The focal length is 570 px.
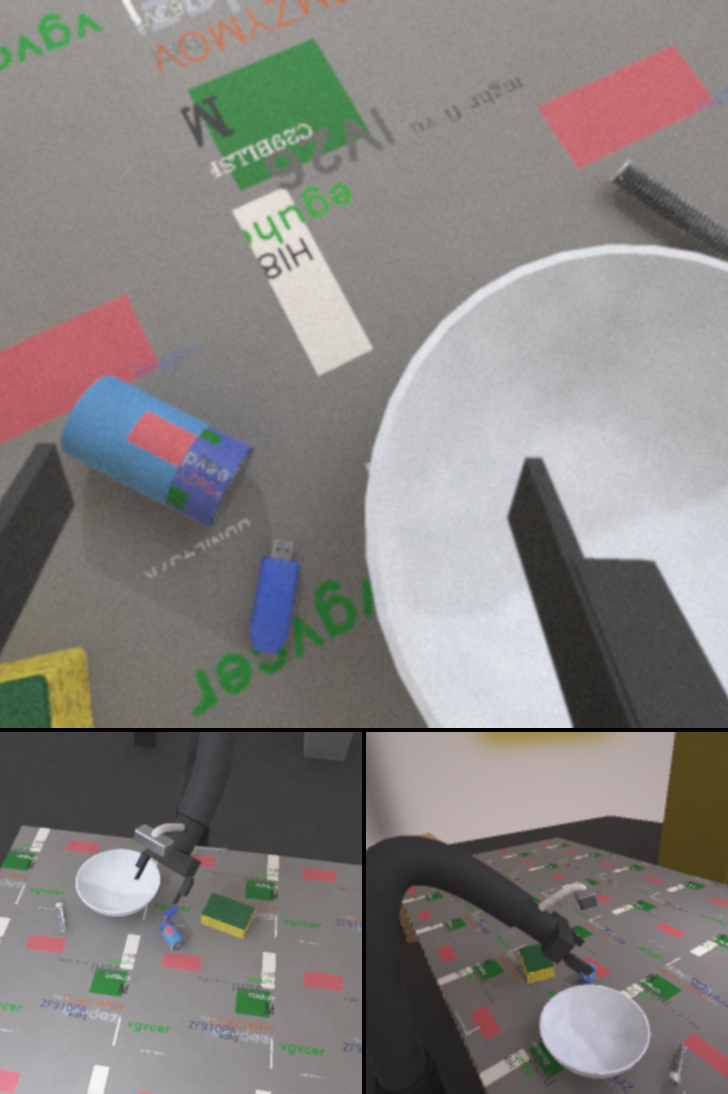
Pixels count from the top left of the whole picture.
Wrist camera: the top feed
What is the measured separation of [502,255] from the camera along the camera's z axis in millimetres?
257

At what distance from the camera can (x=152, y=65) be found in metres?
0.261

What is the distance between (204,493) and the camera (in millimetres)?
191

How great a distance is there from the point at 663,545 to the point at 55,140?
310 millimetres

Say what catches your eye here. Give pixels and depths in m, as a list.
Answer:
- bolt (696,222): 0.254 m
- battery (157,449): 0.191 m
- plug (273,598): 0.210 m
- bowl (634,461): 0.238 m

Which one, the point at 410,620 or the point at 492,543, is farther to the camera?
the point at 492,543

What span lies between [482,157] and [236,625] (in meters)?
0.227

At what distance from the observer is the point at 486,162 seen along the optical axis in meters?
0.267

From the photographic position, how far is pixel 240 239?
24.6 centimetres

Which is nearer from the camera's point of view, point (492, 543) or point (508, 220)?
point (492, 543)

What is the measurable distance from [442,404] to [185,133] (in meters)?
0.168

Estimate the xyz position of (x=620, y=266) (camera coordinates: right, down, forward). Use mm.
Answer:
(88, -34, 202)

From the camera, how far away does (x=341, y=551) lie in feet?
0.728

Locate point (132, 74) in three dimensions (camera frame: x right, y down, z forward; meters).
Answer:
(-0.108, -0.136, 0.259)

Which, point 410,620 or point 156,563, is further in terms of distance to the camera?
point 156,563

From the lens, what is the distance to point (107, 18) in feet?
0.867

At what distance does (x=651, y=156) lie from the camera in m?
0.275

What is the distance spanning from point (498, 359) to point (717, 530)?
0.109 metres
